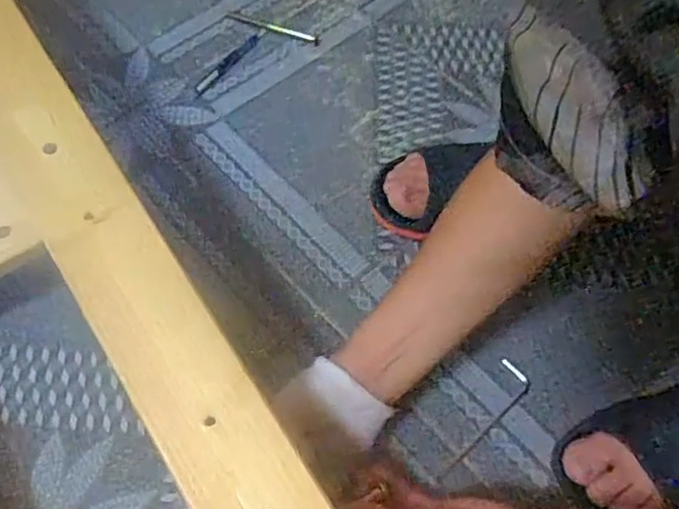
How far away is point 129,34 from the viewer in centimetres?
65.4

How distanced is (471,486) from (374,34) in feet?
1.628

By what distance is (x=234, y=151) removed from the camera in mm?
604

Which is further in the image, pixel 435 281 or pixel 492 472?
pixel 492 472

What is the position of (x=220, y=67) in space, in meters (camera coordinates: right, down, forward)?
(-0.133, -0.206, 0.650)

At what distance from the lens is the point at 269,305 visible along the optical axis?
53.5 cm

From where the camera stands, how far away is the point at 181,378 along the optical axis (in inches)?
13.71

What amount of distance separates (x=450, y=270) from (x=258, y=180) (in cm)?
24.6

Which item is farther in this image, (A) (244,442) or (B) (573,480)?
(B) (573,480)

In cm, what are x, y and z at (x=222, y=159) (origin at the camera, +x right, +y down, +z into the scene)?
(-12.0, -9.7, 59.8)

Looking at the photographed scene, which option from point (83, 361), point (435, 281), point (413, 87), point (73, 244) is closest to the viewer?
point (73, 244)

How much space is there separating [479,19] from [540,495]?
51.9 cm

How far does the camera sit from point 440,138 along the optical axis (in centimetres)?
63.8

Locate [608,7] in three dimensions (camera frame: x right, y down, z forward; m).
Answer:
(0.104, -0.097, 0.254)

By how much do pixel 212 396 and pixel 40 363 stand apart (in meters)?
0.224

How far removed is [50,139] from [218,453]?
251mm

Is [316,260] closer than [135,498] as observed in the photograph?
No

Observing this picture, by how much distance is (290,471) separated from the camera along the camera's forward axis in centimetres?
33.6

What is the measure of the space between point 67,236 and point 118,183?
0.050m

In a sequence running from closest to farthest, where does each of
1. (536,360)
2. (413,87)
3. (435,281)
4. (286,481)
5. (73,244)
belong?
1. (286,481)
2. (73,244)
3. (435,281)
4. (536,360)
5. (413,87)

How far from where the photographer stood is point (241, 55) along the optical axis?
2.175 feet

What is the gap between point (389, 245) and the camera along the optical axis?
574mm

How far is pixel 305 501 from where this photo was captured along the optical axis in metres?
0.331
